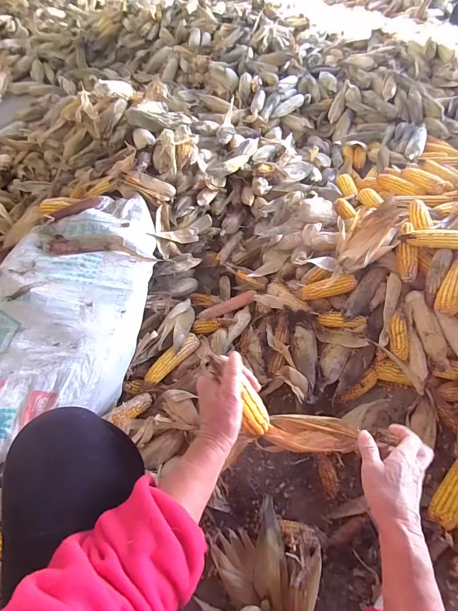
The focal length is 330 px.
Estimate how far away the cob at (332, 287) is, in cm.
88.3
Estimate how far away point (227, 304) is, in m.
0.907
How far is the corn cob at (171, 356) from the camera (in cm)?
83.6
